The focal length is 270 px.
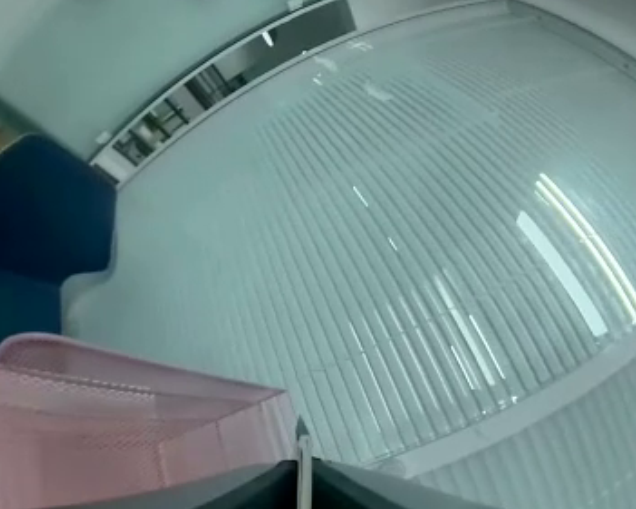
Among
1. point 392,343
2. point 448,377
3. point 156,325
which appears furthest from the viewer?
point 156,325

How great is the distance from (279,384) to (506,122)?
2.309 ft

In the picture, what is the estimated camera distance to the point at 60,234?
0.564 meters

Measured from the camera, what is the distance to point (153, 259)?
2.145 feet

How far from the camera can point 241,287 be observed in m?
0.514

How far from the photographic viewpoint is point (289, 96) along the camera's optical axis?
2.640 feet

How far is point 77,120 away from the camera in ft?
4.255

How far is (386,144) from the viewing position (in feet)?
1.924

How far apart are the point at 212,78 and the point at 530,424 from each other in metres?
2.292

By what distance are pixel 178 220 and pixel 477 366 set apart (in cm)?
73.8

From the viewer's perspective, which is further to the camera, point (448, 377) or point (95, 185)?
point (95, 185)

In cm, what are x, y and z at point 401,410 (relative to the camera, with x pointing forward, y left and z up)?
(32.5, -11.8, -20.8)

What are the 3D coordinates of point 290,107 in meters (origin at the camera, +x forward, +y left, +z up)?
(0.771, 0.073, 0.426)

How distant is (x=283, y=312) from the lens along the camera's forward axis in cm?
45.9

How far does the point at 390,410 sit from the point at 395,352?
84mm

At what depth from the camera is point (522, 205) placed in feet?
1.399

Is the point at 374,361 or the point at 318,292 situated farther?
the point at 318,292
